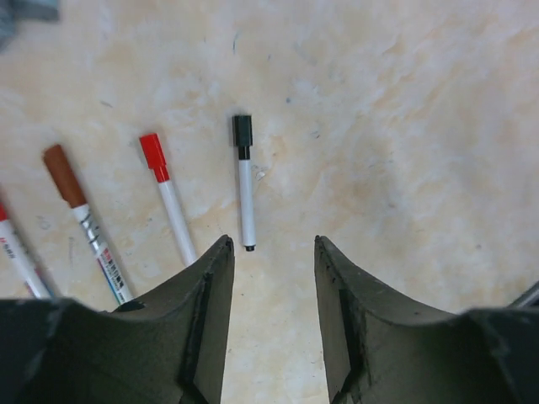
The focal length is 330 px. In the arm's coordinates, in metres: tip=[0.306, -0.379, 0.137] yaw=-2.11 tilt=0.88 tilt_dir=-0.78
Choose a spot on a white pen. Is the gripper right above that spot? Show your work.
White pen: at (242, 128)
Spot straight below the gripper: (237, 223)
Offset right in the image ≈ 0.001 m
Offset up in the image ≈ 0.072 m
Image right, in the arm's axes = (cos(yaw), sin(yaw)) = (cos(-2.11), sin(-2.11)) = (-0.513, -0.858)
Image up, in the arm's axes = (-sin(yaw), cos(yaw)) = (0.858, -0.513)
Move = offset right · image right + offset up · image up = 0.001 · (-0.513, -0.858) + 0.072 · (0.858, -0.513) = (0.061, -0.038) m
Target = tip + move = (0.306, -0.379) + (0.061, -0.038) = (0.367, -0.417) m
Distance to move = √(0.061² + (-0.038)²) = 0.072 m
Lined up (within 0.02 m)? 0.072 ≥ 0.02, so no
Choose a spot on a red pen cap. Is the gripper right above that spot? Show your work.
Red pen cap: at (150, 143)
Spot straight below the gripper: (237, 223)
Offset right in the image ≈ -0.063 m
Offset up in the image ≈ 0.058 m
Image right, in the arm's axes = (cos(yaw), sin(yaw)) = (cos(-2.11), sin(-2.11)) = (-0.513, -0.858)
Image up, in the arm's axes = (-sin(yaw), cos(yaw)) = (0.858, -0.513)
Move = offset right · image right + offset up · image up = -0.063 · (-0.513, -0.858) + 0.058 · (0.858, -0.513) = (0.082, 0.024) m
Target = tip + move = (0.306, -0.379) + (0.082, 0.024) = (0.388, -0.355) m
Distance to move = √(0.082² + 0.024²) = 0.085 m
Lined up (within 0.02 m)? 0.085 ≥ 0.02, so no
